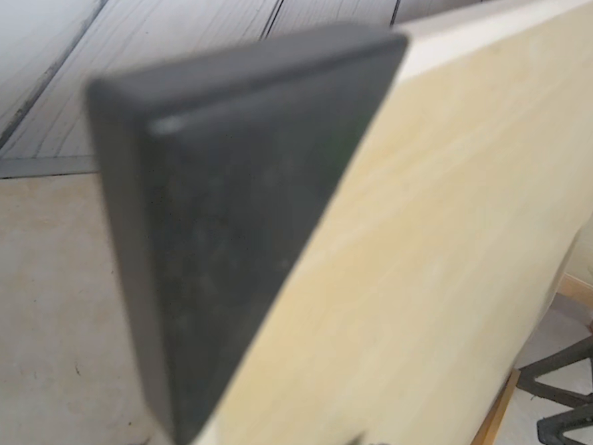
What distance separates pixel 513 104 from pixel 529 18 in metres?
0.017

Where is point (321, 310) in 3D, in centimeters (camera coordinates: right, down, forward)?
(0.3, 1.2, 6.5)

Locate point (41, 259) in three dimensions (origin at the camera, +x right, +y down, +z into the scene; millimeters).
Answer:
(-204, 28, 335)

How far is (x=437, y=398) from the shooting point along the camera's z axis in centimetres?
15.2

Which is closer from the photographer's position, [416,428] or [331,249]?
[331,249]

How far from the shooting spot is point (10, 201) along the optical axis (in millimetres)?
351

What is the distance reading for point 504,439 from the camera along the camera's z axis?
43.2 centimetres

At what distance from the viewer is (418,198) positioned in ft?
0.249

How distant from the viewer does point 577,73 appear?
0.140 m

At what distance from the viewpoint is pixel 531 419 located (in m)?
0.460

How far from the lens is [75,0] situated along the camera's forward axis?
31.5cm

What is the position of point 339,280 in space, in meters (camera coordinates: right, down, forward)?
(0.006, 0.008, 0.066)

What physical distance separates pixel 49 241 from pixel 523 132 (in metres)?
0.349

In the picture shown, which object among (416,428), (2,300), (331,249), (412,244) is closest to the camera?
(331,249)

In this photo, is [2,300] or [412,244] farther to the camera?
[2,300]

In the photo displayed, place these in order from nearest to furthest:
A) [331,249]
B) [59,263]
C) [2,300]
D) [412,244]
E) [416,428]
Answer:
[331,249] → [412,244] → [416,428] → [2,300] → [59,263]

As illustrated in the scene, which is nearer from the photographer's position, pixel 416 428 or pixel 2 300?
pixel 416 428

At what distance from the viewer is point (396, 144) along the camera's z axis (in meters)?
0.062

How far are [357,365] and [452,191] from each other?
35mm

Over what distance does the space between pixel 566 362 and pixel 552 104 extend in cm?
33.0

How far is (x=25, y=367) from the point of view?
0.946ft

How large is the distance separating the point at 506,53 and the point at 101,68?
1.168 feet

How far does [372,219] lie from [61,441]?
11.55 inches
